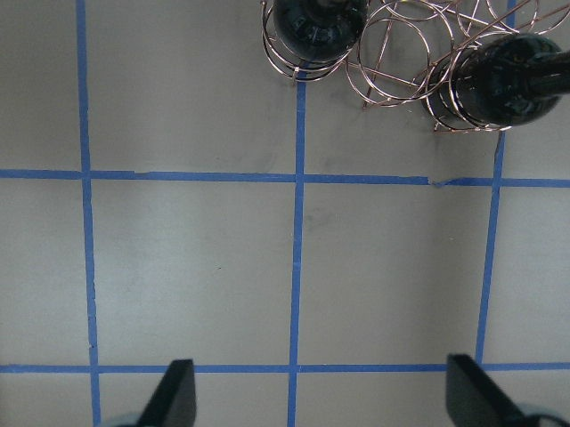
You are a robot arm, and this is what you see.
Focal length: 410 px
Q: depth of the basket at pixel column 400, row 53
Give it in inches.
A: 18.3 inches.
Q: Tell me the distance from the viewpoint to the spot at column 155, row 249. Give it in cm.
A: 48.4 centimeters.
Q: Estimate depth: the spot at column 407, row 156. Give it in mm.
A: 482 millimeters.
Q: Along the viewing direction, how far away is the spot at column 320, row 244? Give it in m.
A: 0.493 meters.
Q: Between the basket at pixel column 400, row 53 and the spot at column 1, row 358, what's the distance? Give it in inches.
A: 23.4 inches.
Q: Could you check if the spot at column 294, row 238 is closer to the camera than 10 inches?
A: No.
